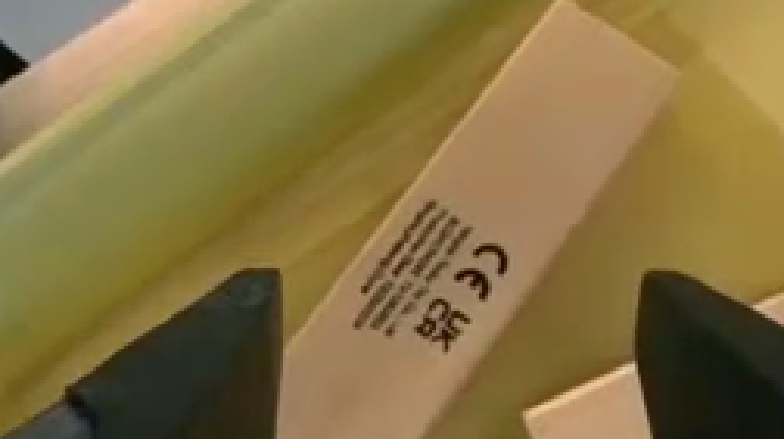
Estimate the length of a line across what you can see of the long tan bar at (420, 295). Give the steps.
True span ≈ 2.8 cm
Opposite edges: (362, 253), (491, 346)
Apparent span = sqrt((491 - 362)^2 + (346 - 253)^2) = 159 px
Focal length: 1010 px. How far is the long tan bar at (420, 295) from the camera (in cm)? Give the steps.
Depth = focal length * true span / apparent span = 1010 * 2.8 / 159 = 17.8 cm
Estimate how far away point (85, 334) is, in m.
0.201
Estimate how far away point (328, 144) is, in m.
0.205
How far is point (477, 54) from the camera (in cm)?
20.7
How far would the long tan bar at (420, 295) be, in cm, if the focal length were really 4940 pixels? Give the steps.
Depth = focal length * true span / apparent span = 4940 * 2.8 / 159 = 87.0 cm
